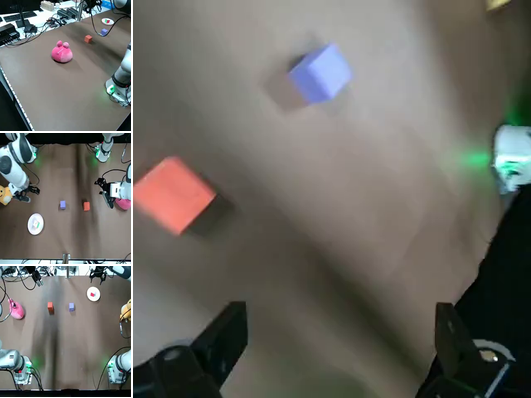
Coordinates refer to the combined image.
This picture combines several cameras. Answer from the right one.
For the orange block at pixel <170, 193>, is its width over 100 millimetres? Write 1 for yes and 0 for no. 0
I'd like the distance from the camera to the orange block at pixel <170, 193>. 355 millimetres
